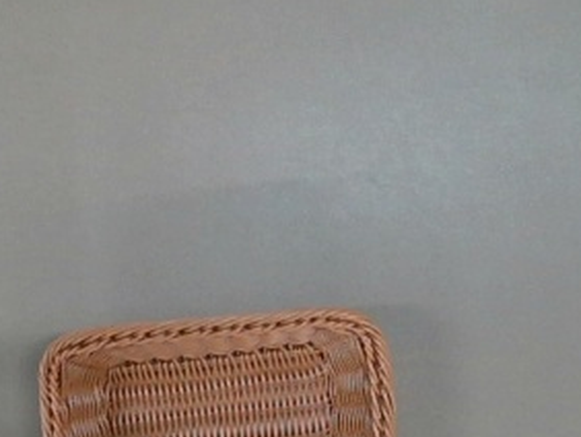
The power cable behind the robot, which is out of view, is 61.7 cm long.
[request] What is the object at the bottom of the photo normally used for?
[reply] Holding or carrying things
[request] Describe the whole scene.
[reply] A brown woven basket with a braided rim sits at the bottom of the view, cut off by the lower edge of the photo. The part of it that can be seen looks empty. The rest of the view is a plain grey surface with soft shadows and a faint patch of light.
[request] What is the direct line distance between the spot at (147, 310) and the point at (178, 62)? No need to be exact.
[reply] I'd say 0.19 metres.
[request] How far off is the point at (178, 62) from whoever took this picture? No need to be exact.
[reply] 0.60 metres.
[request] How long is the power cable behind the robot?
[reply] The power cable behind the robot is 61.7 cm long.
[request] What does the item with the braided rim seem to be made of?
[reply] Wicker or woven plastic
